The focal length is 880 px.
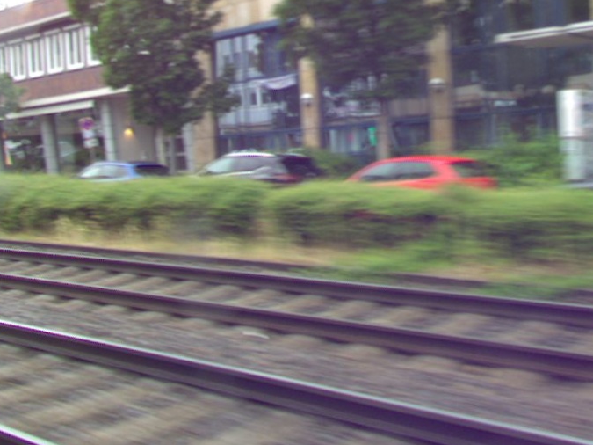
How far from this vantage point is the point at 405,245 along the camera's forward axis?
10.5 metres

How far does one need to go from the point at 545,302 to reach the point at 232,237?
495 centimetres

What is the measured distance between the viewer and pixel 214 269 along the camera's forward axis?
33.9 feet

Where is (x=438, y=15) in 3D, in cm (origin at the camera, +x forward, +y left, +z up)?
(1963, -326, 459)

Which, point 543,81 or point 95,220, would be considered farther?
point 543,81

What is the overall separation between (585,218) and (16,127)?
36.4 metres

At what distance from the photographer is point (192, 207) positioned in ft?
42.4

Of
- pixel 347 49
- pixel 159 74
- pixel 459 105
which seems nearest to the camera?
pixel 347 49

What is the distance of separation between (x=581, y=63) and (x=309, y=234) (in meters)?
11.8

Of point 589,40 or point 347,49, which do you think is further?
point 347,49

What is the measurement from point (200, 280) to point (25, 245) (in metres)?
5.51

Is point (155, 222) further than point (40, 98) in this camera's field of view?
No

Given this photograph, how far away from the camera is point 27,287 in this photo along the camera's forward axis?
33.8 ft

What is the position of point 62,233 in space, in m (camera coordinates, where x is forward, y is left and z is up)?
(14.68, 3.83, -0.16)

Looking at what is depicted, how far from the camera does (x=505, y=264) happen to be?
9.15 meters

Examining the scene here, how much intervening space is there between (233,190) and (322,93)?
1424 centimetres

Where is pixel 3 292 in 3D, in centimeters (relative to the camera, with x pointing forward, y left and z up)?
(1014, 328, -75)

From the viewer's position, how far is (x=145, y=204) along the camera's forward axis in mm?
13510

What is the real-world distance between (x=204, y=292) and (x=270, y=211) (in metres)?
3.34

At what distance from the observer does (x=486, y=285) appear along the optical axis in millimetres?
8668

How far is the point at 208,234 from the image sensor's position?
43.0 ft

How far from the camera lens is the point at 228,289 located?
980cm

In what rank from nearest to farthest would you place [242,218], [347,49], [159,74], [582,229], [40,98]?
[582,229], [242,218], [347,49], [159,74], [40,98]
